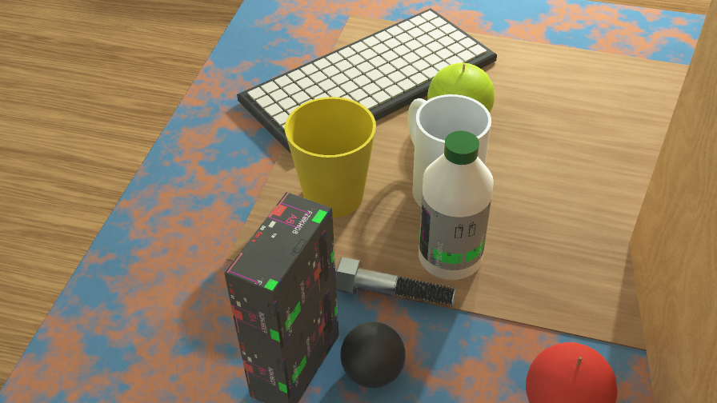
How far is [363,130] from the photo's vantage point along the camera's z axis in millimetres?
854

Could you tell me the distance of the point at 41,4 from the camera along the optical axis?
255.1 centimetres

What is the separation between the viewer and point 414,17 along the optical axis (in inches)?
43.28

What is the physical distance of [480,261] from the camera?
818mm

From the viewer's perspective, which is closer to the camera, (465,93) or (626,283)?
(626,283)

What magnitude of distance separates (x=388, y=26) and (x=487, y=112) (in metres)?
0.329

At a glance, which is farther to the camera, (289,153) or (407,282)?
(289,153)

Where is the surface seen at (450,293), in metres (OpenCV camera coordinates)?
(0.086, 0.085, 0.776)

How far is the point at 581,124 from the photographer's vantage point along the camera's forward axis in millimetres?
969

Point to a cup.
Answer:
(332, 137)

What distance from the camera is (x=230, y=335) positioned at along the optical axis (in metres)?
0.775

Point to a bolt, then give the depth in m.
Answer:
[389, 284], 0.782 m

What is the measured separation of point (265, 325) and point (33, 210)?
149.4 centimetres

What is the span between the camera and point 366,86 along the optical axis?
99.5 centimetres

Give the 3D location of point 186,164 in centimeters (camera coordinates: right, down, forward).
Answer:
(-19.3, -4.2, 93.5)

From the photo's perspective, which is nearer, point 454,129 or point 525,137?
point 454,129

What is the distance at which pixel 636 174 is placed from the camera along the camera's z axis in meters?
0.910

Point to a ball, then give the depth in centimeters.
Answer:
(373, 354), 69.7 centimeters

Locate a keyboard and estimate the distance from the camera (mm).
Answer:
[370,71], 1020 mm

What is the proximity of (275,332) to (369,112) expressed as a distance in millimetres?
290

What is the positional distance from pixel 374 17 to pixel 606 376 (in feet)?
2.064
